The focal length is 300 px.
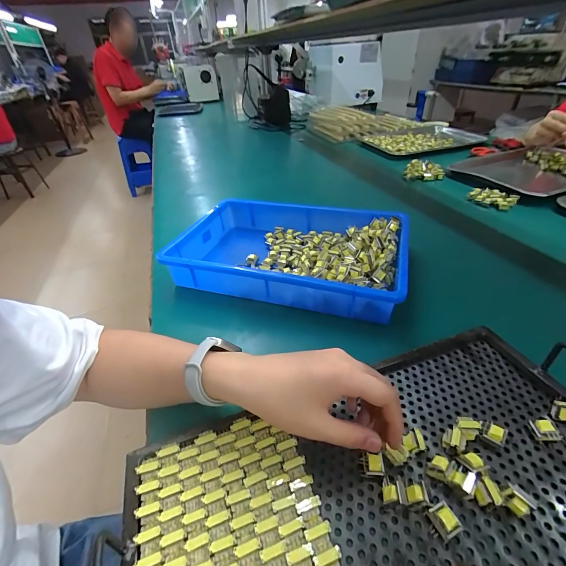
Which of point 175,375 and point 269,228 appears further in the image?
point 269,228

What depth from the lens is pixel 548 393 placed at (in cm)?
31.0

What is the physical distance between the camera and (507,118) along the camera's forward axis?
7.131ft

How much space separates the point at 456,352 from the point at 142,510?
0.355m

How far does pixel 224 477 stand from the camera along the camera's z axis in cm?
25.9

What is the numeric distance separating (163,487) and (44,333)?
181 mm

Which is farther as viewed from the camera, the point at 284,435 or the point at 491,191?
the point at 491,191

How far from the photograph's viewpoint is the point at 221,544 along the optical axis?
0.224 meters

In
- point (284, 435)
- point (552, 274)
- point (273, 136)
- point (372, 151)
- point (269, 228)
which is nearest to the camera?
point (284, 435)

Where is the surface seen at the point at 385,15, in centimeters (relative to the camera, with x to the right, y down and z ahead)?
(19.6, -51.3, 58.1)

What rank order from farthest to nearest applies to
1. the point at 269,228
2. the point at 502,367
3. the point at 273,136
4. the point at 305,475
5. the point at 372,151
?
the point at 273,136 > the point at 372,151 > the point at 269,228 > the point at 502,367 > the point at 305,475

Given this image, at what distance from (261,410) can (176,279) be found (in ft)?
1.023

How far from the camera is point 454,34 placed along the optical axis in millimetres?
1834

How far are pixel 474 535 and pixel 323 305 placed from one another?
26.6 cm

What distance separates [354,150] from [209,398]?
3.571 ft

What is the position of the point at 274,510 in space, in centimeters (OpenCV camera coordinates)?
(-0.7, 17.9, 23.9)

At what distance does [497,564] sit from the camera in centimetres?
21.7

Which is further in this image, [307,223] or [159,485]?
[307,223]

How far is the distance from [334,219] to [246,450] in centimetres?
42.0

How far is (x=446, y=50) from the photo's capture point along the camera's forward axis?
77.96 inches

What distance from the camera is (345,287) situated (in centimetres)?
38.2

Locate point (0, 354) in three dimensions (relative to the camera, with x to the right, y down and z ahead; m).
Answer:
(-0.235, 0.059, 0.252)

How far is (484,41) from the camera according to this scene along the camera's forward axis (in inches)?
74.53
